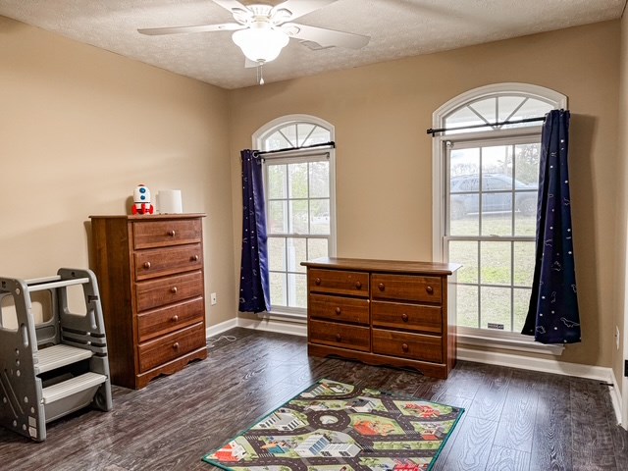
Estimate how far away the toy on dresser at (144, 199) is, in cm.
360.0
